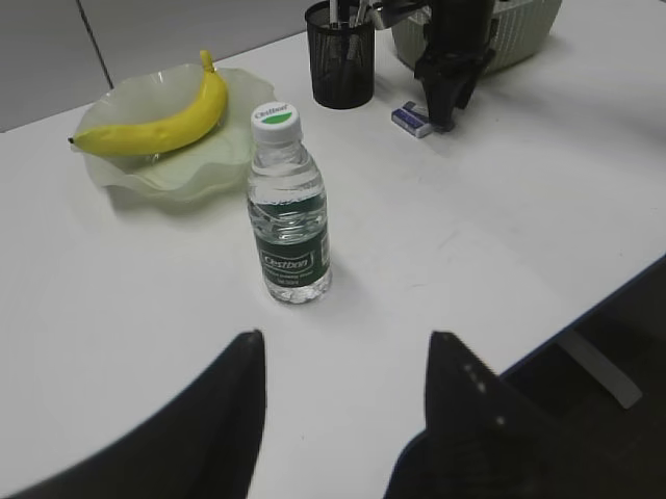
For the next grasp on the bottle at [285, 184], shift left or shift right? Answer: Left
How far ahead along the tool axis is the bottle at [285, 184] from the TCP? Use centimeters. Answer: 23.7 centimeters
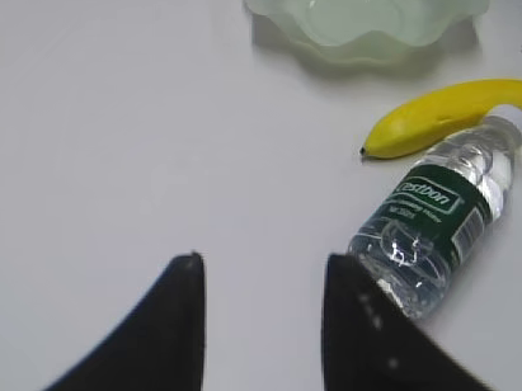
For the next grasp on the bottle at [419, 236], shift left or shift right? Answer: Right
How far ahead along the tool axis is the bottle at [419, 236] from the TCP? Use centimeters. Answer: 21.0 centimeters
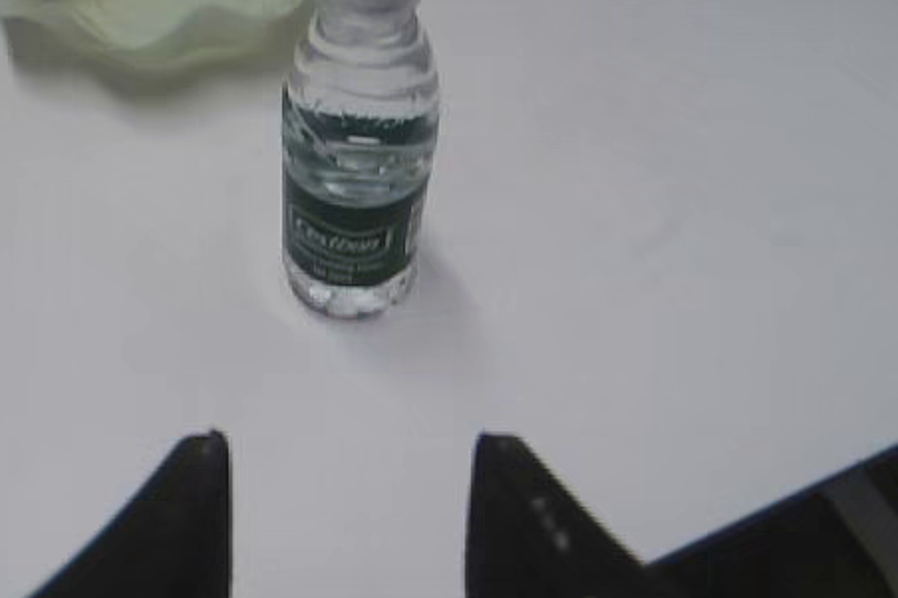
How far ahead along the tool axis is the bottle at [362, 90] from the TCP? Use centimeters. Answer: 22.6 centimeters
